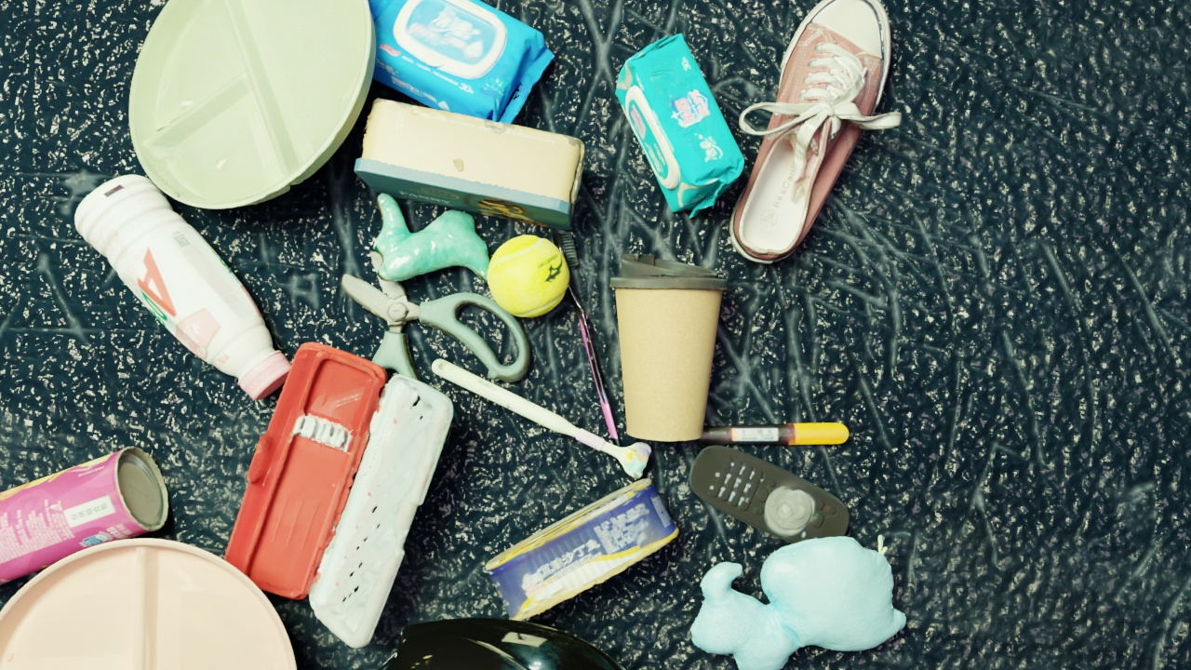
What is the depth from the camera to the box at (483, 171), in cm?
67.5
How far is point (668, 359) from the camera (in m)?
0.628
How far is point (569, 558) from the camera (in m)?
0.642
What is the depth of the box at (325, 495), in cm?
66.2
